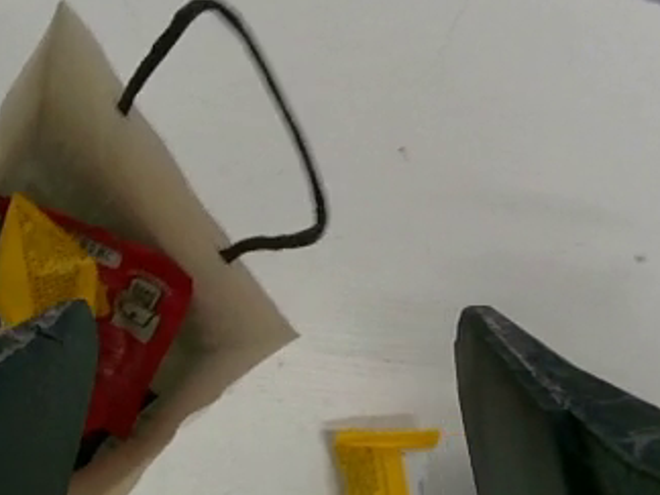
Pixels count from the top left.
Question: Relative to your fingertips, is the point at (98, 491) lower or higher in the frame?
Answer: In the frame, the point at (98, 491) appears lower than the fingertips.

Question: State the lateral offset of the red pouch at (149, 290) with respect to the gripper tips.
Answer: 5cm to the left or so.

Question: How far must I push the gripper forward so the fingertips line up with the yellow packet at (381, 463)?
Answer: Roughly 11cm ahead of the tips.

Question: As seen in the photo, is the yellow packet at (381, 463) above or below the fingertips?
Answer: The yellow packet at (381, 463) appears below the fingertips in the photo.

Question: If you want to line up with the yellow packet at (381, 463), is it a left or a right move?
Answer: Right, that's it.

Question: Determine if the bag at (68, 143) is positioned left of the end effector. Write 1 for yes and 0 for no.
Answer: 1

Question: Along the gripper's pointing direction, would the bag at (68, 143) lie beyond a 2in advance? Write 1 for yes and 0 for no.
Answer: 1

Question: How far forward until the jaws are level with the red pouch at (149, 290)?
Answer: Close to 10cm.

